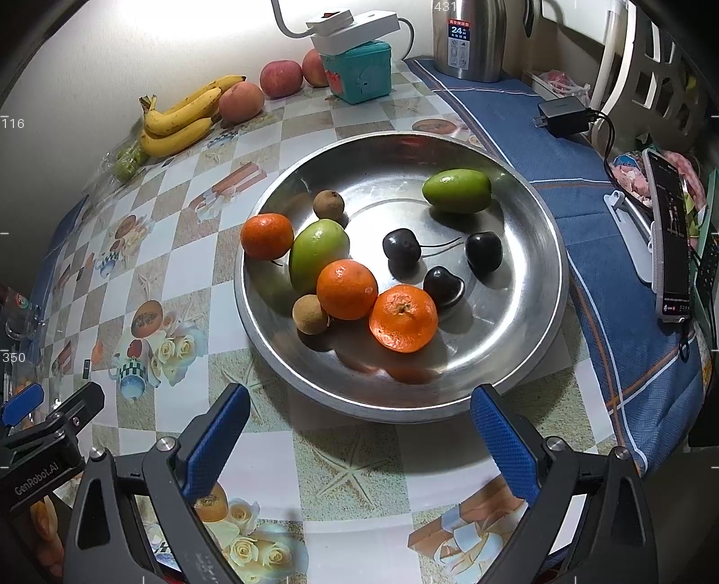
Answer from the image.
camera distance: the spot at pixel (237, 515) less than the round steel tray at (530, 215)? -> yes
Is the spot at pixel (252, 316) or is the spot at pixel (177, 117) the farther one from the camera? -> the spot at pixel (177, 117)
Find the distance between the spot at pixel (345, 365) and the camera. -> roughly 17.5 centimetres
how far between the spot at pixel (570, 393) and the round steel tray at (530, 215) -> roughly 13.5 centimetres
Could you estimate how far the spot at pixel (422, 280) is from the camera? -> roughly 19.2 centimetres
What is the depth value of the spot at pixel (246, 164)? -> roughly 27.8 centimetres
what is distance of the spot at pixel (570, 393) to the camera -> roughly 14.3 centimetres
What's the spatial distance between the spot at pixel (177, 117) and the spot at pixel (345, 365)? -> roughly 46.7 centimetres
